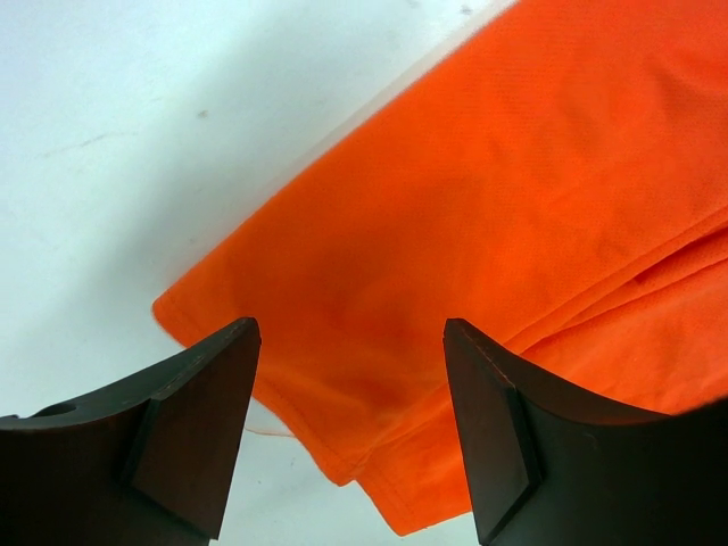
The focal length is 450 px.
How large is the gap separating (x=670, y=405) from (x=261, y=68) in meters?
0.237

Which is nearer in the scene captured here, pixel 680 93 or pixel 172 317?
pixel 680 93

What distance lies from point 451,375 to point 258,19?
0.132 m

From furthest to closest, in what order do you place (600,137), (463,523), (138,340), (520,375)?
(463,523) > (138,340) > (600,137) > (520,375)

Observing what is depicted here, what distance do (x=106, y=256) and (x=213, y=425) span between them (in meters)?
0.122

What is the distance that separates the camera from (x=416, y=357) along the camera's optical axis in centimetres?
19.8

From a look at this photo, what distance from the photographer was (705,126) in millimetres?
148

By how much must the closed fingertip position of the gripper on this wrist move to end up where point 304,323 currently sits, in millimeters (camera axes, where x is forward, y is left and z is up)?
(47, 20, -5)

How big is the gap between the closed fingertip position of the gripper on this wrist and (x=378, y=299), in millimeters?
42

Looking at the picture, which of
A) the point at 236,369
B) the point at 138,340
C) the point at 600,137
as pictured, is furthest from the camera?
the point at 138,340

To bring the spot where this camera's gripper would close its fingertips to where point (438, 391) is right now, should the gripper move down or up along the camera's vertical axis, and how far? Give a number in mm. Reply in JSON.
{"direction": "down", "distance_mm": 36}

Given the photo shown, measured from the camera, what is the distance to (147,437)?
0.254 ft

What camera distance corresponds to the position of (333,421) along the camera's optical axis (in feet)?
0.656

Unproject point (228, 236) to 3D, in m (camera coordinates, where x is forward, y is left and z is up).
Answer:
(0.186, 0.057, 0.016)

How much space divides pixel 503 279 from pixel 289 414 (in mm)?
111

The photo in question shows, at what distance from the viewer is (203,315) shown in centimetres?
19.6

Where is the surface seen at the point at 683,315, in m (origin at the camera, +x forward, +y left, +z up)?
(0.189, -0.138, -0.017)

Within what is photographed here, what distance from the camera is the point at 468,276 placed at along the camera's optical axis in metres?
0.179

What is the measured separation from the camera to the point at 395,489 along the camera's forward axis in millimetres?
251

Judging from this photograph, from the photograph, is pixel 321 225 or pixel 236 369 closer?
pixel 236 369

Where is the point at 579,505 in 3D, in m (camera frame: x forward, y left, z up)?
(0.060, -0.030, -0.032)

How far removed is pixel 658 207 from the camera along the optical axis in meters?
0.161

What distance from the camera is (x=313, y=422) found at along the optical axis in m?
0.200

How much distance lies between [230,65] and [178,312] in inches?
4.12

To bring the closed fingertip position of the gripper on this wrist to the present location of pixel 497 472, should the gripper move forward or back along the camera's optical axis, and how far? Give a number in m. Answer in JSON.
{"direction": "back", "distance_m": 0.059}

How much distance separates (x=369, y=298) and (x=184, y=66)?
0.363 feet

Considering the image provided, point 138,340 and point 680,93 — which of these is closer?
point 680,93
